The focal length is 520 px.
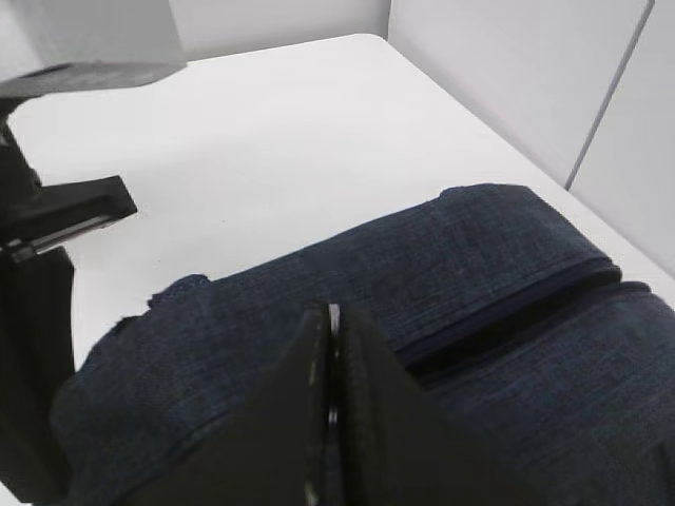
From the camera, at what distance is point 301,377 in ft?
0.28

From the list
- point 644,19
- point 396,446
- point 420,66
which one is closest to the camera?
point 396,446

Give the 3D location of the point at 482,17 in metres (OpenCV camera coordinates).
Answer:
(0.155, -0.236, 0.569)

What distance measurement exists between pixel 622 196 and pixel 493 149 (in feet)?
0.48

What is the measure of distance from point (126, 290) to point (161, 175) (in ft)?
0.49

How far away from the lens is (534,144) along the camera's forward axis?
540mm

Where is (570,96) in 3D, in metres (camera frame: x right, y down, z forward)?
(0.213, -0.127, 0.483)

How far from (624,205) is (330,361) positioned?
0.44 meters

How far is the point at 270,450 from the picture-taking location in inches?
2.63

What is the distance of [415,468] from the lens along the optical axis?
2.46 inches

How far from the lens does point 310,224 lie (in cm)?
47.5

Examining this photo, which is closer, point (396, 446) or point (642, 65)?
point (396, 446)

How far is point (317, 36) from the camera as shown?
0.75 m

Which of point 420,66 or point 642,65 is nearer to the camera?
point 642,65

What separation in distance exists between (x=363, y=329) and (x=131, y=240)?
0.40 m

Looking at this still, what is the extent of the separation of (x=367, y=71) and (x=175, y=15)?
0.25m

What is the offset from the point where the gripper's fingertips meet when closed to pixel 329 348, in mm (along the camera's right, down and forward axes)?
(-1, -4, -22)

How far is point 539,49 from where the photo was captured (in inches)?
19.86

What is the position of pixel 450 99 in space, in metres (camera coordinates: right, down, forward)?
(0.136, -0.165, 0.636)

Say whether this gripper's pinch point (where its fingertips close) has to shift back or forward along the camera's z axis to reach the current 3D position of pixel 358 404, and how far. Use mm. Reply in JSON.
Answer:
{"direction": "back", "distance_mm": 42}

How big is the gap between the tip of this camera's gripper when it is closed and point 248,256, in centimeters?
33.2

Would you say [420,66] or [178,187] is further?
[420,66]

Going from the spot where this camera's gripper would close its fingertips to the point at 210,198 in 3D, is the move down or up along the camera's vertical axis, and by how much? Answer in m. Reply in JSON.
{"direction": "up", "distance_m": 0.059}

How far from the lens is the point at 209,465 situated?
6.4 centimetres

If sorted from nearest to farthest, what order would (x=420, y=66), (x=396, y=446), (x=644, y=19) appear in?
(x=396, y=446) → (x=644, y=19) → (x=420, y=66)

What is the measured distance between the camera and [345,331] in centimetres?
10.3

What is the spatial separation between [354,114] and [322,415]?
1.830 feet
